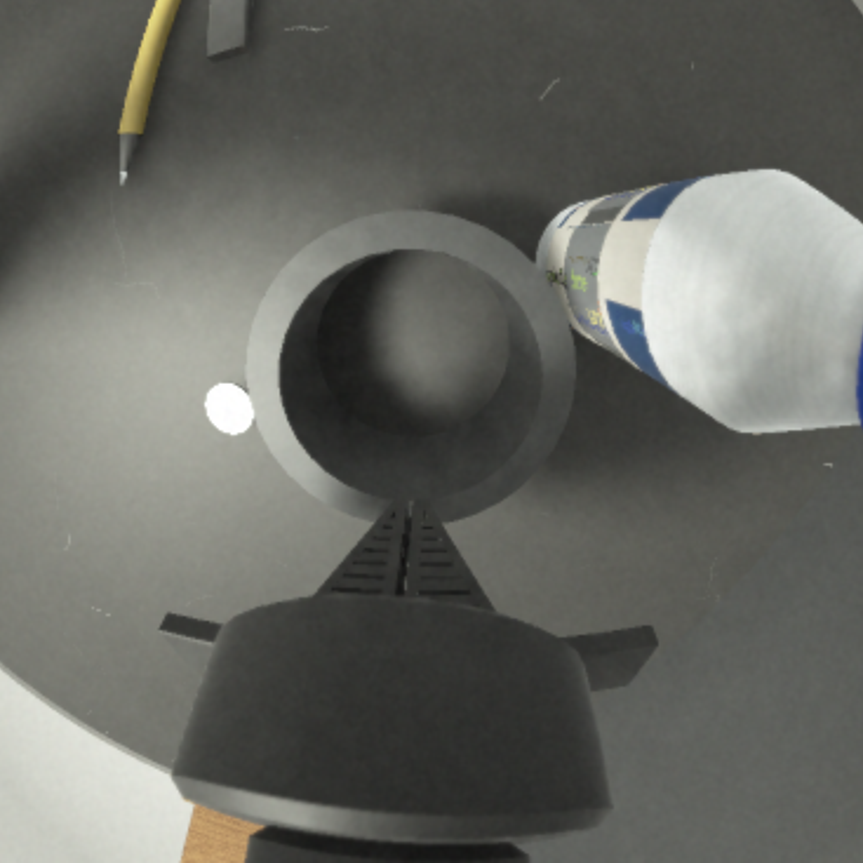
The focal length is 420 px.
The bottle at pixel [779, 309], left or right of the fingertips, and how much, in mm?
59 millimeters to the right
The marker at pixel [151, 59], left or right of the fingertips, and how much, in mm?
109 millimeters to the left
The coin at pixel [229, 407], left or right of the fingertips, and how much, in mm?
82 millimeters to the left
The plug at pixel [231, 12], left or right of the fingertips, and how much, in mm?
73 millimeters to the left
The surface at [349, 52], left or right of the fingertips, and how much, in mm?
26 millimeters to the left
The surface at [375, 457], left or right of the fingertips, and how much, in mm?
16 millimeters to the left
